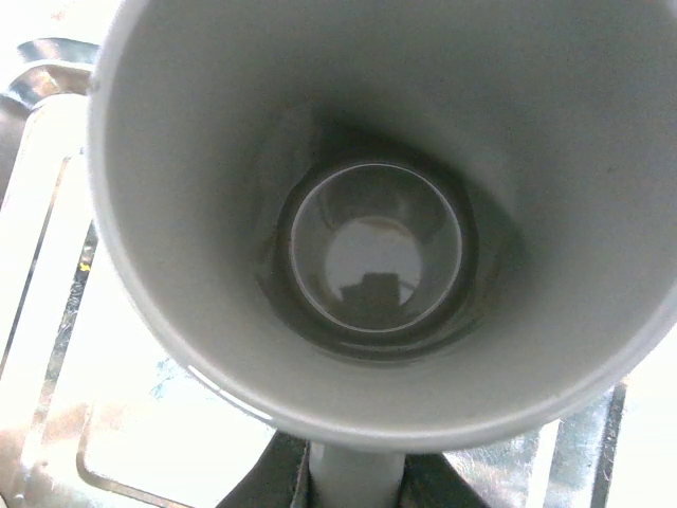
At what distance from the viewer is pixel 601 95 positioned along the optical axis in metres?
0.063

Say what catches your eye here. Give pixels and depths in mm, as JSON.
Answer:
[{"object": "grey cup", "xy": [381, 243], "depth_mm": 143}, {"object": "shiny metal tray", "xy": [42, 350], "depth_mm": 171}]

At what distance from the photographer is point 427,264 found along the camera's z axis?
14.0cm

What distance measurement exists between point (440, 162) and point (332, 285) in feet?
0.177

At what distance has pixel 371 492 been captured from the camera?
62 millimetres

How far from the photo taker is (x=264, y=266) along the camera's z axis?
0.120 m

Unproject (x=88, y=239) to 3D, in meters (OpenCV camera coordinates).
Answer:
(-0.108, -0.006, 0.174)

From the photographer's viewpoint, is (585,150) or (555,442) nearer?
(585,150)

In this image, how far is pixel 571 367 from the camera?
0.049 metres

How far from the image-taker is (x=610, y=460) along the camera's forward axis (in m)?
0.149

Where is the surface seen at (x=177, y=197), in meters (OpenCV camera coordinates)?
(-0.028, -0.010, 0.069)

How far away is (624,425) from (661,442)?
0.044 ft

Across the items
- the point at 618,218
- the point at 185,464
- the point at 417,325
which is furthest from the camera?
the point at 185,464

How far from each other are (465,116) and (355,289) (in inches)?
2.68

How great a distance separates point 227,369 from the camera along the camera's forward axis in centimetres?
4.8

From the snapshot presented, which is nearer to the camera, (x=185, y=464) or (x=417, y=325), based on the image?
(x=417, y=325)

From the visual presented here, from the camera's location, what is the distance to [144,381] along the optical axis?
0.544 ft

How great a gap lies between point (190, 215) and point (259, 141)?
0.102 feet
